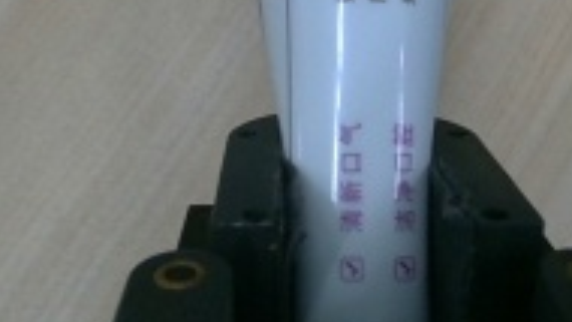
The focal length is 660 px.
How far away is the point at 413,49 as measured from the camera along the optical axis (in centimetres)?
8.6

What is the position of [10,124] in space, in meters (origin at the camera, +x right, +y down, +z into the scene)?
(-0.061, -0.008, 0.146)

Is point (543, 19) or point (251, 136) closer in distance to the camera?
point (251, 136)

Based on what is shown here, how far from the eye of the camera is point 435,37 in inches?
3.42

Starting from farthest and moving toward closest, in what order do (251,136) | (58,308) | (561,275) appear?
(58,308)
(251,136)
(561,275)

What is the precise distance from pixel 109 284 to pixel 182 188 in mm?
25

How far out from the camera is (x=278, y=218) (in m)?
0.076

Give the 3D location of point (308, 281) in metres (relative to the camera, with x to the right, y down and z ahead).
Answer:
(0.003, 0.016, 0.086)

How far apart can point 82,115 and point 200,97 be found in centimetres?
2.6

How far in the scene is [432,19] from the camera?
8.6cm

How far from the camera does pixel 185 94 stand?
144 millimetres

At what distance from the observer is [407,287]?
0.281 ft

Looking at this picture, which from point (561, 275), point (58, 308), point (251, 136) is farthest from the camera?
point (58, 308)

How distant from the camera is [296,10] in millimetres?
86

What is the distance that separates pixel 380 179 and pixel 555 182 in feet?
0.229

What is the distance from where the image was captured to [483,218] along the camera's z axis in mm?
74

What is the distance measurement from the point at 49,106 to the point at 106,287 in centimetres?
4.2

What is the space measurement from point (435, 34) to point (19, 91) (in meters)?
0.100

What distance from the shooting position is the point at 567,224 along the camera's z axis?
0.138 meters

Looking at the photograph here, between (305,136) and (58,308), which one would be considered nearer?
(305,136)

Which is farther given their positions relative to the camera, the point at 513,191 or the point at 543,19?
the point at 543,19

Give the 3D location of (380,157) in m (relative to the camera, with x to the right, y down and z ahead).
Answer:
(0.012, 0.000, 0.086)
